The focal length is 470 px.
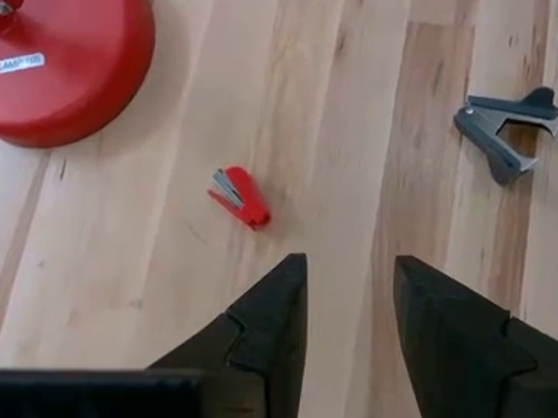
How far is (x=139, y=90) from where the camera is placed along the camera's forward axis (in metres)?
0.328

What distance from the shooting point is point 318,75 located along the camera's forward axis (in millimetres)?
307

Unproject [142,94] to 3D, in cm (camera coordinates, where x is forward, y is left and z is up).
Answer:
(32.7, 9.3, 7.9)

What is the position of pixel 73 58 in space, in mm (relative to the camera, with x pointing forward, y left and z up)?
(310, 132, 98)

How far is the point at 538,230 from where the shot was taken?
265 millimetres

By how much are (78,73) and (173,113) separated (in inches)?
2.47

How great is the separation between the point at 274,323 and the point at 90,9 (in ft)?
1.021

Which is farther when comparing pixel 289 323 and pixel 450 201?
pixel 450 201

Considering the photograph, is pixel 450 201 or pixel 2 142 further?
pixel 2 142

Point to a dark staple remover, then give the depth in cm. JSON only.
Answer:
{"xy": [481, 130], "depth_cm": 26.4}

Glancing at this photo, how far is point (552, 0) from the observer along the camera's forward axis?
28.9 centimetres

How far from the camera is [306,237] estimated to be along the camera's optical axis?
289 millimetres

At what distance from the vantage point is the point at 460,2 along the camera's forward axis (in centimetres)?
30.0

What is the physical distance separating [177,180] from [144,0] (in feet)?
0.430

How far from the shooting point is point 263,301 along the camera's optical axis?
0.081 meters

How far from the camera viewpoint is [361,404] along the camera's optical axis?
26.6 centimetres

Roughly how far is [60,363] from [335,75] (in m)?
0.254

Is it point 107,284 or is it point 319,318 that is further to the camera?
point 107,284

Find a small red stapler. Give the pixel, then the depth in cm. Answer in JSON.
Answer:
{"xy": [239, 197], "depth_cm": 28.5}
